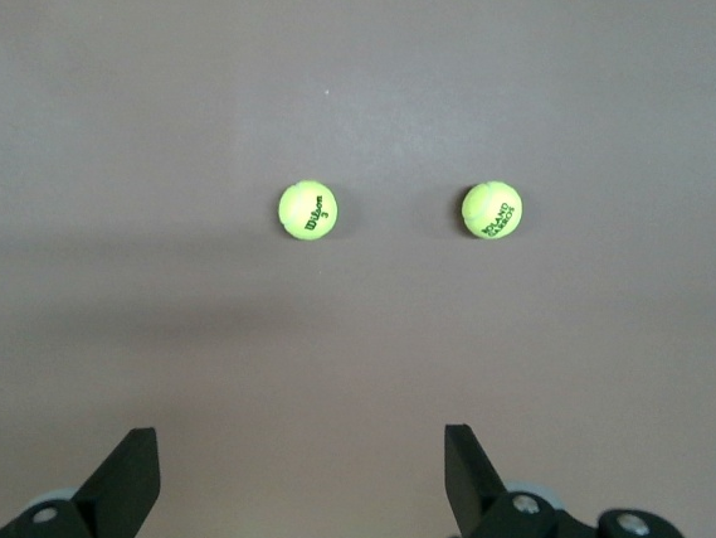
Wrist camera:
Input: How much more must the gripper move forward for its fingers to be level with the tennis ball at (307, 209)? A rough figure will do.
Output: 0.38 meters
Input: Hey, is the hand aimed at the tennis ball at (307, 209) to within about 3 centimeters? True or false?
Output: false
